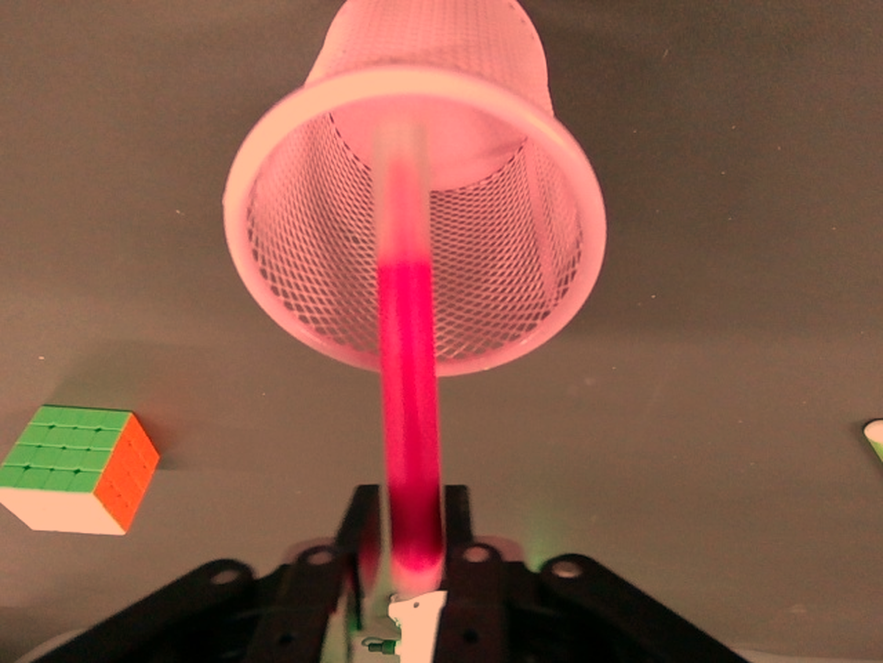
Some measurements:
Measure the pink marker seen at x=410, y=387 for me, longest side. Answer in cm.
12.0 cm
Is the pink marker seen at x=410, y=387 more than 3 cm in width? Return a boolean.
false
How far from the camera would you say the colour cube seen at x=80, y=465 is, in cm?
32.3 cm
